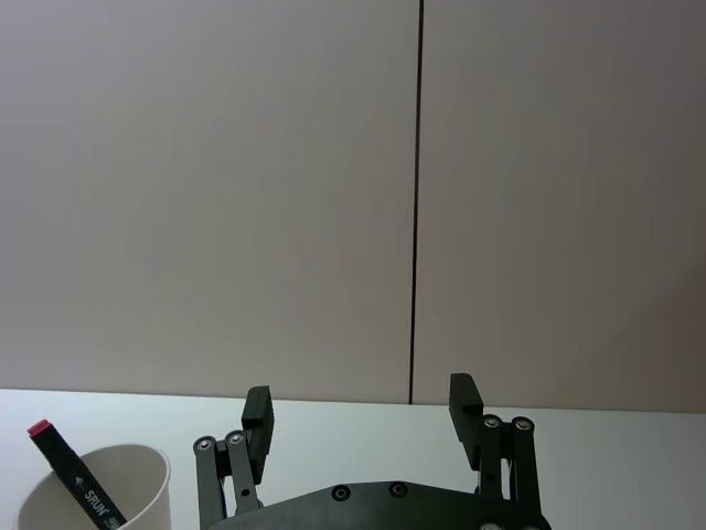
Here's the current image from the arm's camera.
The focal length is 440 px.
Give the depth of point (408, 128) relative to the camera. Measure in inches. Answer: 17.7in, roughly.
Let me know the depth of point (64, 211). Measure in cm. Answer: Roughly 51.6cm from the viewpoint.
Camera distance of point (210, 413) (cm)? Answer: Depth: 54.1cm.
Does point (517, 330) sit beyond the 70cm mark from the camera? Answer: Nope.
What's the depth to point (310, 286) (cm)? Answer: Somewhere near 51.5cm.
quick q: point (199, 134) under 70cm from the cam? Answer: Yep.
